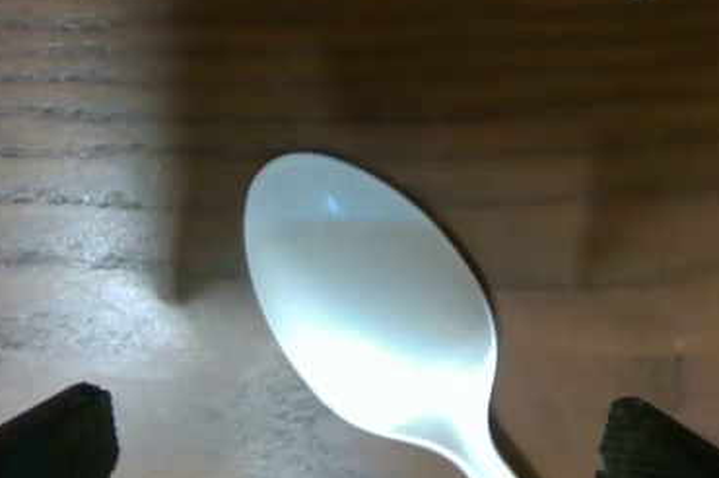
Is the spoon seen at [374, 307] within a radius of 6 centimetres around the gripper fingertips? yep
